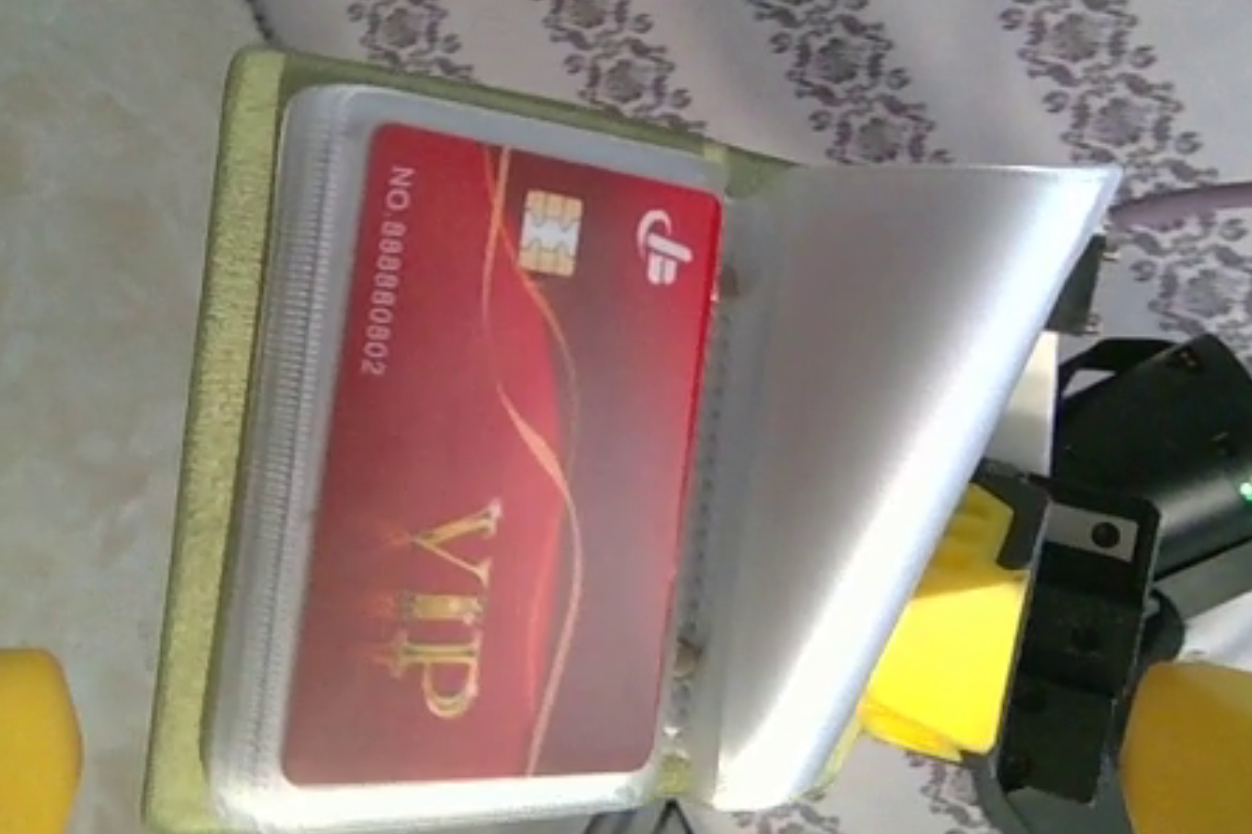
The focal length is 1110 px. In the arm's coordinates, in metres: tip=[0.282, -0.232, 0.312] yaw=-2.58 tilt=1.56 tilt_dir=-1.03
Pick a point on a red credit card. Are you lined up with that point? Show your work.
Red credit card: at (512, 428)
Where the gripper would land, going straight down: below the image
Offset right in the image ≈ 0.004 m
Offset up in the image ≈ 0.063 m
Image right, in the arm's axes = (cos(yaw), sin(yaw)) = (cos(-2.58), sin(-2.58)) = (-0.846, -0.533)
Image up, in the arm's axes = (-sin(yaw), cos(yaw)) = (0.533, -0.846)
Move = offset right × image right + offset up × image up = 0.004 × (-0.846, -0.533) + 0.063 × (0.533, -0.846) = (0.030, -0.055) m
Target = tip + move = (0.282, -0.232) + (0.030, -0.055) = (0.312, -0.287) m
Distance to move = √(0.030² + (-0.055)²) = 0.063 m
Lined up (within 0.02 m)? 0.063 ≥ 0.02, so no
